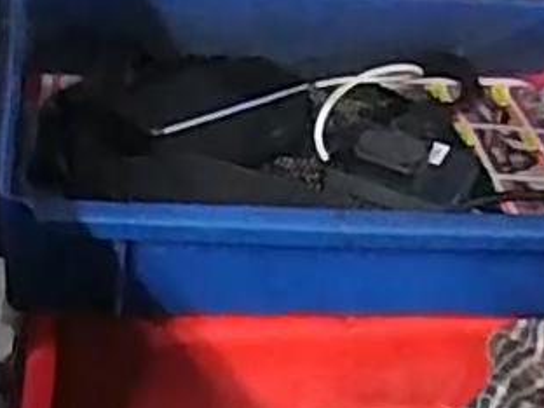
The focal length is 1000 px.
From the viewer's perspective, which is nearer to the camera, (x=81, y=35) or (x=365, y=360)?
(x=365, y=360)

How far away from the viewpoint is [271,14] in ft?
2.270

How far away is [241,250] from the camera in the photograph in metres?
0.480

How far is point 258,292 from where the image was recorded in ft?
1.685

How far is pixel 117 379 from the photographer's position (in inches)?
20.11

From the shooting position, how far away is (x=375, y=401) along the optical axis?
57.0 centimetres

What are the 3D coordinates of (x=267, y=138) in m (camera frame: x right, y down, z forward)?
(-0.003, -0.041, 0.621)

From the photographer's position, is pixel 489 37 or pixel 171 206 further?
pixel 489 37

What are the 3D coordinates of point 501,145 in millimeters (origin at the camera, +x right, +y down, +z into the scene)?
(158, -41, 708)

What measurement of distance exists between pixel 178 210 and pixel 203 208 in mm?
12

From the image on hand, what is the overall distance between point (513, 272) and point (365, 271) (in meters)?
0.078

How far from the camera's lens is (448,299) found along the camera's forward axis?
21.21 inches

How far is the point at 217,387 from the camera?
1.738ft

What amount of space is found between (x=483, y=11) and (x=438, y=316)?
0.279m

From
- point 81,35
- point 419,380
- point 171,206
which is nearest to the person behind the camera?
point 171,206

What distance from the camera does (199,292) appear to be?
50.5cm

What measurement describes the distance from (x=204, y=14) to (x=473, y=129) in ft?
0.674

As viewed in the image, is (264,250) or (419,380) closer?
(264,250)

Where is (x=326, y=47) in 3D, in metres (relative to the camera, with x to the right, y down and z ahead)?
(0.039, -0.111, 0.716)

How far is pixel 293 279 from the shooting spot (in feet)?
1.660

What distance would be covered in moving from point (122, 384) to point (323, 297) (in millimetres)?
113

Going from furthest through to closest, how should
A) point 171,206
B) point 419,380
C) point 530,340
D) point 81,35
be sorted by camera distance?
point 81,35 > point 419,380 > point 171,206 > point 530,340

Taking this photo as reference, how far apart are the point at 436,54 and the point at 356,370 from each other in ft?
0.934
